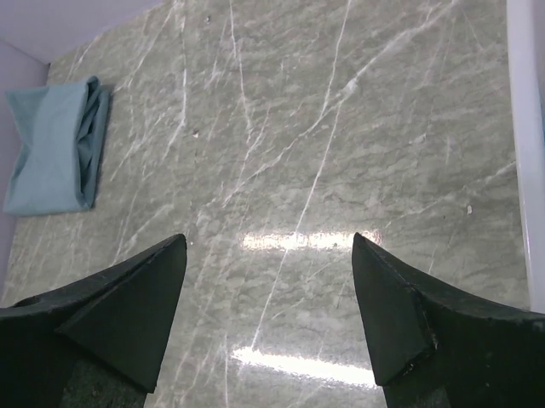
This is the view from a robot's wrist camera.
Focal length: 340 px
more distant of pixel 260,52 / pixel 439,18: Pixel 260,52
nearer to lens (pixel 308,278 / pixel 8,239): Pixel 308,278
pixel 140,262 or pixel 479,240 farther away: Pixel 479,240
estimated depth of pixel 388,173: 13.4 inches
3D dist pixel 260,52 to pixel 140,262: 16.6 inches
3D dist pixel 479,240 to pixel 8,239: 34.5 inches
